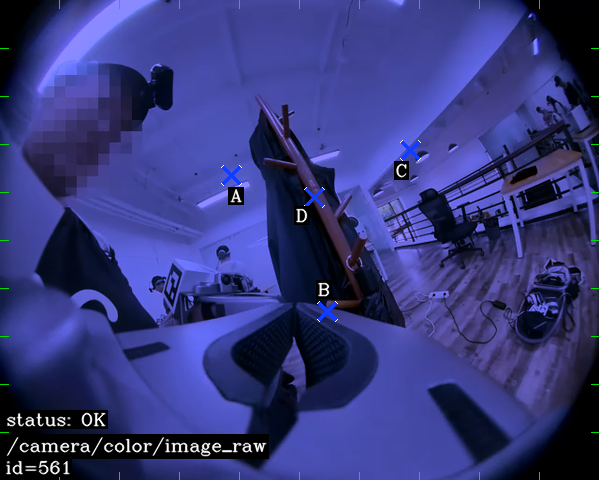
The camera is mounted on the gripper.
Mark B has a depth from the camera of 0.09 m.
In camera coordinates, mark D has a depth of 0.34 m.
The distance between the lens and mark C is 2.42 m.
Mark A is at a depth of 3.34 m.
